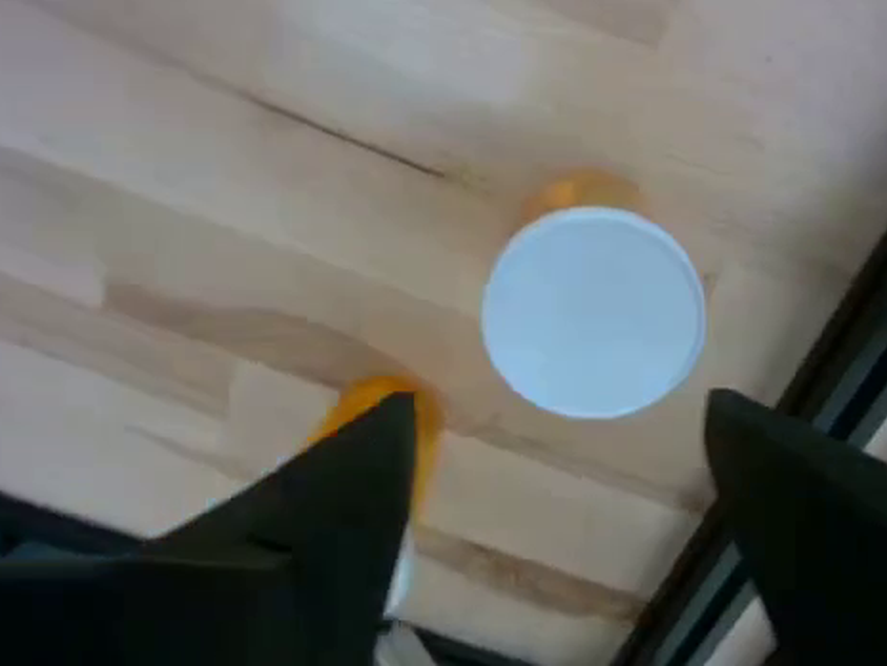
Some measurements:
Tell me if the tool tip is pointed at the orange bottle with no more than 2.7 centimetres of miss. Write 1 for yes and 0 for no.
1
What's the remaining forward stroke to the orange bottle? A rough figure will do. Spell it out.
Two centimetres.
